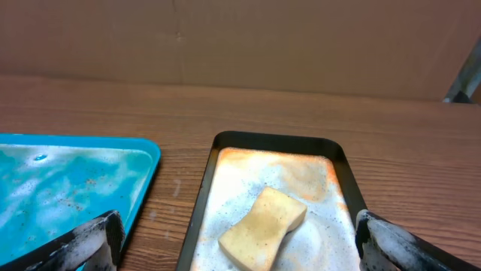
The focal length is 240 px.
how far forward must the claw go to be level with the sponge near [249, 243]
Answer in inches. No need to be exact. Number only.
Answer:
4
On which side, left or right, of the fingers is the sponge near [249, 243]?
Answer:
right
